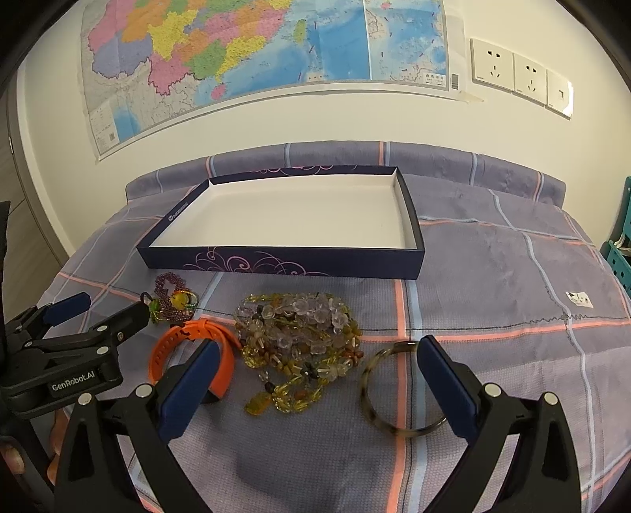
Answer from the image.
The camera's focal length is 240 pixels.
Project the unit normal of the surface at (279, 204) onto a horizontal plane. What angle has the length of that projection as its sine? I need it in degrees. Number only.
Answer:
2
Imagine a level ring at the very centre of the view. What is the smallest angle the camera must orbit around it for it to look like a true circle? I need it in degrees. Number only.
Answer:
51
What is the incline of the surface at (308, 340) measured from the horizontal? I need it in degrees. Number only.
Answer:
12
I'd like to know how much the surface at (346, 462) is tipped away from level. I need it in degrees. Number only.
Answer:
0
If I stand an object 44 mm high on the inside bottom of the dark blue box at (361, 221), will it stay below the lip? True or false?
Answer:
False
